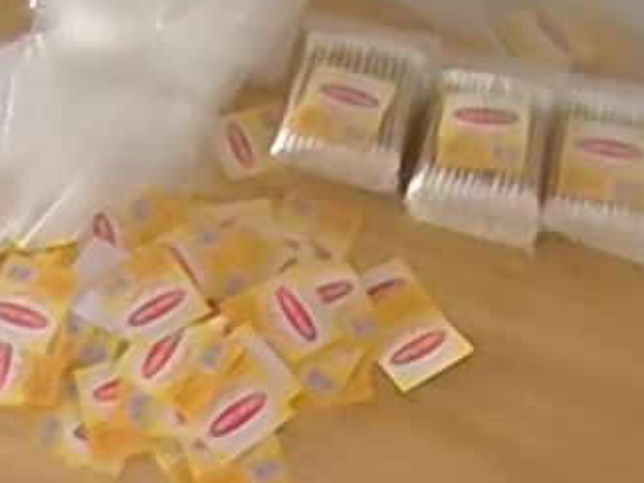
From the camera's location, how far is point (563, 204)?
561mm

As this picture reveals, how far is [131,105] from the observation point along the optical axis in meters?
0.58

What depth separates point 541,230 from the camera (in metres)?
0.57

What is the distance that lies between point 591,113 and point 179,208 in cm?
20.0

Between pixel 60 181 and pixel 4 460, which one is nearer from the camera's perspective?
pixel 4 460

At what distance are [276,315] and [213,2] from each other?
161mm

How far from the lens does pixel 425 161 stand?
565 mm

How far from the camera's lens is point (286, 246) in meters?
0.57

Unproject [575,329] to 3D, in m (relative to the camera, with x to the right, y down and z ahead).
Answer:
(0.111, 0.038, 0.556)

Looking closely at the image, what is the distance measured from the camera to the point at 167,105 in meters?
0.58

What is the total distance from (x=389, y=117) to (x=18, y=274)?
191 mm

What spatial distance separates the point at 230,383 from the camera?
52.5 centimetres

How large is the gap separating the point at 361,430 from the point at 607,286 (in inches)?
5.30

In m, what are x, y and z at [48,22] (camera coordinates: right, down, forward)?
(-0.143, -0.115, 0.604)

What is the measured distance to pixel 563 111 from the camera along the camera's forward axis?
1.907 feet

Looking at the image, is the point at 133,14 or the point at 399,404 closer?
the point at 399,404

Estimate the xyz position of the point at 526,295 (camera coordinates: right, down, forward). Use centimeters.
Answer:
(9.1, 2.4, 56.3)

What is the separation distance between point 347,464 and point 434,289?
0.09 meters

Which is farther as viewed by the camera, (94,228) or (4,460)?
(94,228)

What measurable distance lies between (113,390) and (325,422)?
93mm

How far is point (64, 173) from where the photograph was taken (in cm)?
56.3
